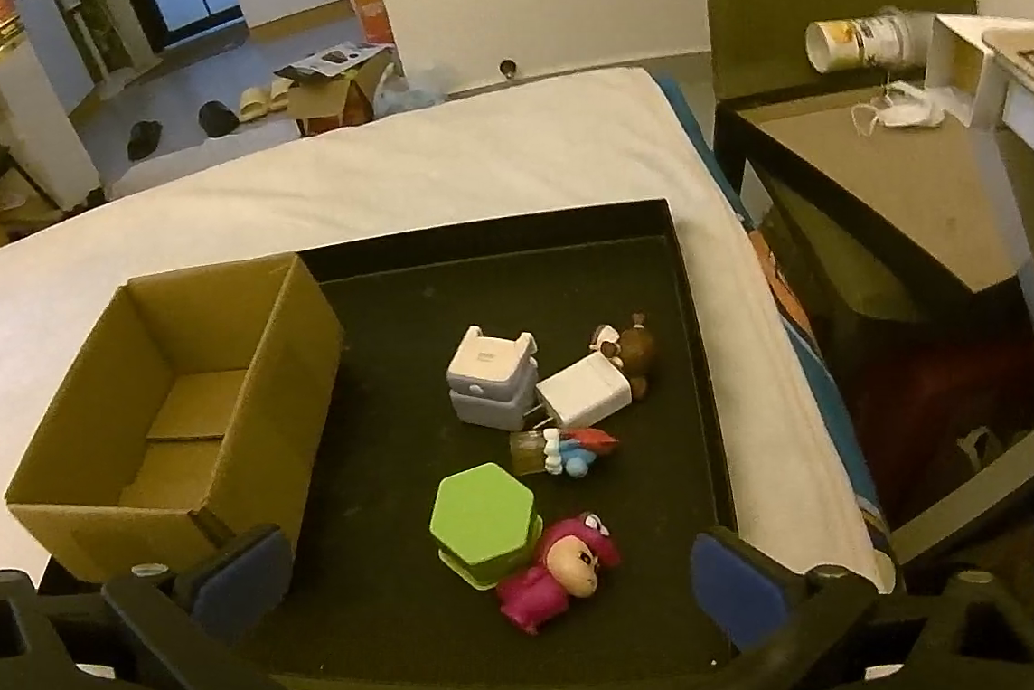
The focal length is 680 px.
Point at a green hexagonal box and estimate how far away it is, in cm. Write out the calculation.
Position in the image: (483, 517)
Endpoints: (439, 487), (527, 559)
Size in the image = √((527 - 439)² + (559 - 487)²) = 114 px
Real size ≈ 5.1 cm
Depth = focal length × real size / size in the image = 680 × 5.1 / 114 = 30.4 cm
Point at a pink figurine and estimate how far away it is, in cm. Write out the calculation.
Position in the image: (573, 546)
Endpoints: (516, 623), (601, 523)
Size in the image = √((601 - 516)² + (623 - 523)²) = 131 px
Real size ≈ 5.9 cm
Depth = focal length × real size / size in the image = 680 × 5.9 / 131 = 30.6 cm
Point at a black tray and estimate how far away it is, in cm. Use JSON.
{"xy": [372, 616], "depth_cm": 32.3}
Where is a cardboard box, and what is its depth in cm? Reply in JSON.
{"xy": [177, 436], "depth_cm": 41.2}
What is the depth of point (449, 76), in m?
1.525
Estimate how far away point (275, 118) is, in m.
1.788
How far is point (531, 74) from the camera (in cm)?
152.6
